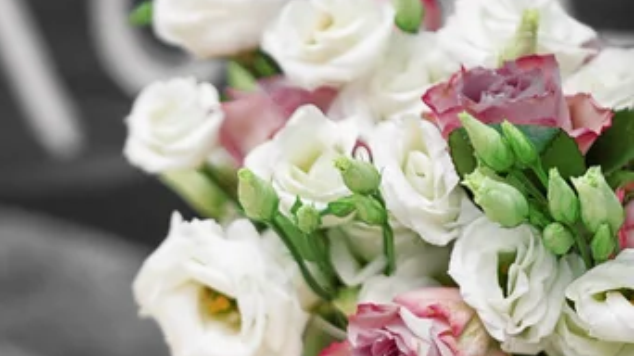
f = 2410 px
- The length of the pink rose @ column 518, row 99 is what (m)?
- close to 0.064 metres
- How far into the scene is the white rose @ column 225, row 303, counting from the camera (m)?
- About 0.875 metres.
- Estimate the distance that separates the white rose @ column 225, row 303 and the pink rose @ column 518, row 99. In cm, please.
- Best guess: 13.3 centimetres.
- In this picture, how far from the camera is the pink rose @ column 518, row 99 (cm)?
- It's about 82.0 centimetres away.
